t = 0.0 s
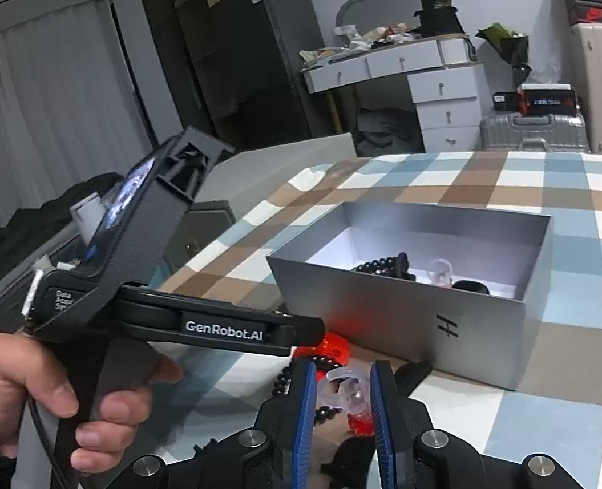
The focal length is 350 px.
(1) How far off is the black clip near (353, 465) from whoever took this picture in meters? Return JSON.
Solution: {"answer_m": 0.147}
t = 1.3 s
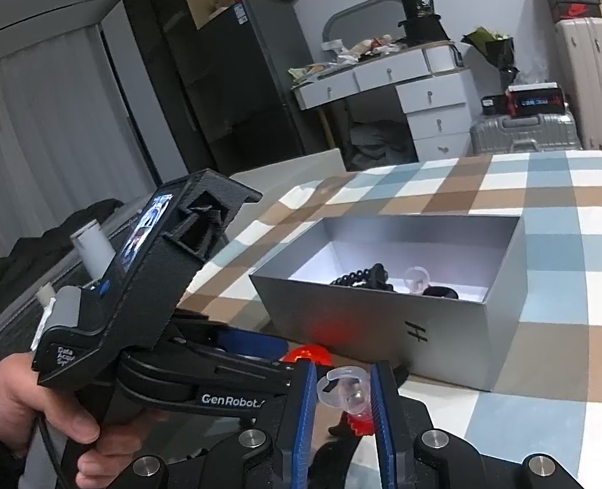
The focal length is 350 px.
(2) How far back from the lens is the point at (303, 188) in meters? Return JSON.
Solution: {"answer_m": 0.673}
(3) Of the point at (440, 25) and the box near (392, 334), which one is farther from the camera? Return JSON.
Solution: {"answer": "point at (440, 25)"}
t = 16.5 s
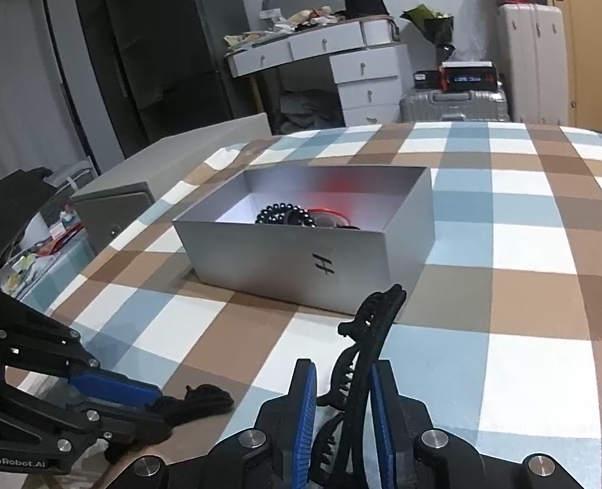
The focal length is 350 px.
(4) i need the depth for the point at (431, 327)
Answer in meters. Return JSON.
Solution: {"answer_m": 0.193}
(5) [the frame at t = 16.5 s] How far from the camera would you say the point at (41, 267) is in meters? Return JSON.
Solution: {"answer_m": 0.794}
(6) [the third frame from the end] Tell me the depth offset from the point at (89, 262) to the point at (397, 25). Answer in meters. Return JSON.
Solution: {"answer_m": 1.491}
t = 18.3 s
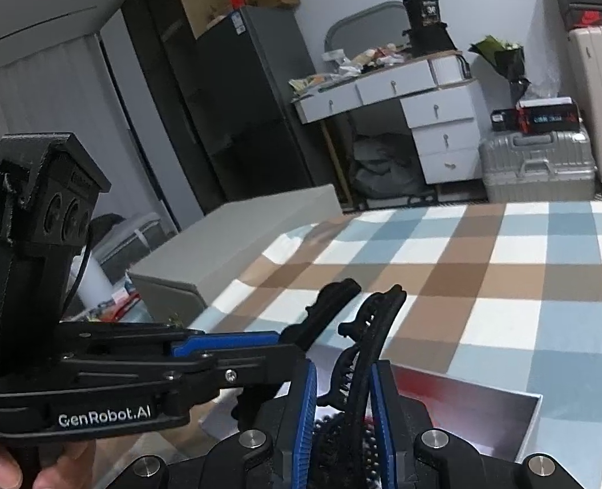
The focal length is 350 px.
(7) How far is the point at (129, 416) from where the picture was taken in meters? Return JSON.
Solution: {"answer_m": 0.094}
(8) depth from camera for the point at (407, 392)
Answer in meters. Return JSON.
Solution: {"answer_m": 0.192}
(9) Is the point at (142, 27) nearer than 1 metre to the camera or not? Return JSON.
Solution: {"answer": false}
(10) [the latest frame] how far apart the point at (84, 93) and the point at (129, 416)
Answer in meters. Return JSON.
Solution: {"answer_m": 3.749}
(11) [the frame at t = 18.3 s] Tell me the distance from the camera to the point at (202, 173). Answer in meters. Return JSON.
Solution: {"answer_m": 2.792}
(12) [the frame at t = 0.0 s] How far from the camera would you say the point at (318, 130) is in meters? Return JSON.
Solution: {"answer_m": 2.135}
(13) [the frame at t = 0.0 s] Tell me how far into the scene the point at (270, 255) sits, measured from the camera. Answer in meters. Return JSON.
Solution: {"answer_m": 0.261}
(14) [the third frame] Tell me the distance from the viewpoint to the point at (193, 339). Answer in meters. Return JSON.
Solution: {"answer_m": 0.244}
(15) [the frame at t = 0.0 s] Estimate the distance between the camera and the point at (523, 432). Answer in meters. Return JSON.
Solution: {"answer_m": 0.132}
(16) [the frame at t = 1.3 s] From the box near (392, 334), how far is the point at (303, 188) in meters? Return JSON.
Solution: {"answer_m": 0.508}
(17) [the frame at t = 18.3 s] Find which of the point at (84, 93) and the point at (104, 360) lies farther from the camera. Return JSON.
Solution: {"answer": "point at (84, 93)"}
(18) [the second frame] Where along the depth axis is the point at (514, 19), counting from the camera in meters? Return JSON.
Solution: {"answer_m": 1.403}
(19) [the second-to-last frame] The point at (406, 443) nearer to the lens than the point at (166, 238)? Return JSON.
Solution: {"answer": true}
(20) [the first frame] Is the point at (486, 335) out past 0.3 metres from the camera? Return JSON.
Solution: {"answer": false}
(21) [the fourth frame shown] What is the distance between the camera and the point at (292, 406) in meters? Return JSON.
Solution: {"answer_m": 0.089}
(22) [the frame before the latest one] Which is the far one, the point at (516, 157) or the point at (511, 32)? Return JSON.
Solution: {"answer": "point at (511, 32)"}
